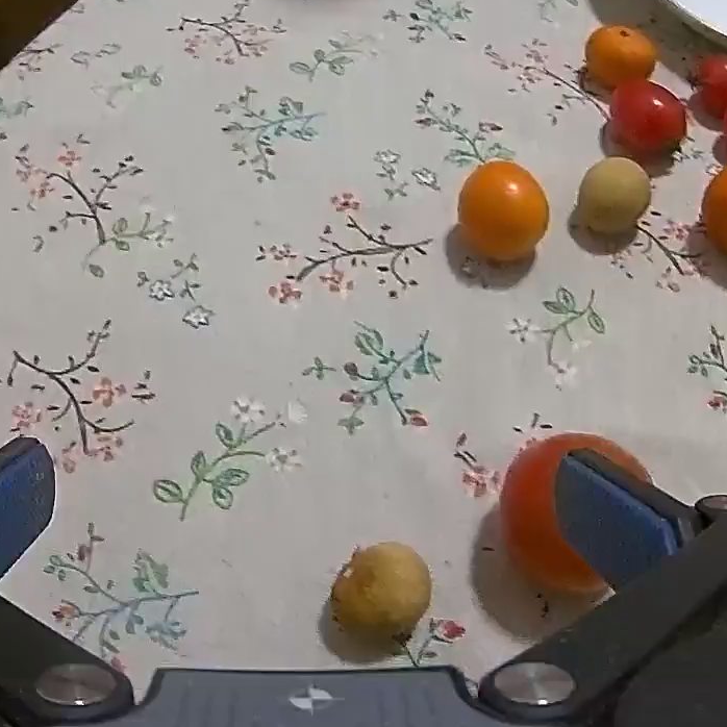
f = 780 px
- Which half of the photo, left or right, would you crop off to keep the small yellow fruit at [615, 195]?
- left
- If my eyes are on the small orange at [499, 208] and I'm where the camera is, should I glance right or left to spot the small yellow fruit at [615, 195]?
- right
